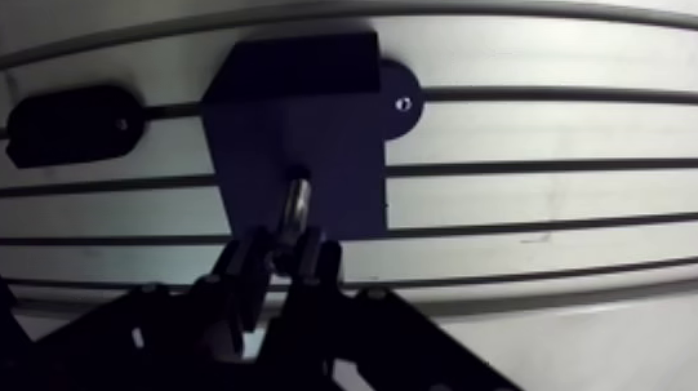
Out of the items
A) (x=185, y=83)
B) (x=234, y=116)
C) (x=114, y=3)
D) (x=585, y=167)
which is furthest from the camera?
(x=585, y=167)

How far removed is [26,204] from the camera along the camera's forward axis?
1.049ft

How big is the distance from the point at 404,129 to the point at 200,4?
12.7 cm

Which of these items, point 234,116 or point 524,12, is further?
point 524,12

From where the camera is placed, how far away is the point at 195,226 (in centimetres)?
32.6

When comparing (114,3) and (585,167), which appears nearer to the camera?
(114,3)

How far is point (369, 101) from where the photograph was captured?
0.620 ft

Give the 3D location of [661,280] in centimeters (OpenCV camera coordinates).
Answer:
(26.3, 7.2, 35.3)

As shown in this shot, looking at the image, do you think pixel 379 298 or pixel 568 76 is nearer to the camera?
pixel 379 298

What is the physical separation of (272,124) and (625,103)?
205 millimetres

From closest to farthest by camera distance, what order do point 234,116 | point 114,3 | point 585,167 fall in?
point 234,116, point 114,3, point 585,167

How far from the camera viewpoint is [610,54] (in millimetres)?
239

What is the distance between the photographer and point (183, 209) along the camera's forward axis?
1.039ft

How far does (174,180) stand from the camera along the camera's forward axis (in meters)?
0.309

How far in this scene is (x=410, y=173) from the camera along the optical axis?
0.297m

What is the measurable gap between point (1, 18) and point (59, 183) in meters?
0.126

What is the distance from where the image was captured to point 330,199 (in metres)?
0.218

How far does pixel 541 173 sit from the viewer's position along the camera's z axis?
0.955 ft

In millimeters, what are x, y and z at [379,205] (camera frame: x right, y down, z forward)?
(14, 5, 219)

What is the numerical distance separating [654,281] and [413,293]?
20.8 cm

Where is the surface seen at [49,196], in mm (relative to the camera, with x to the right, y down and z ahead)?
(-220, 1, 315)

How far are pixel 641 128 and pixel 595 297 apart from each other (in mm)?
155

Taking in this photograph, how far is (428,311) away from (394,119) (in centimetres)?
17.0
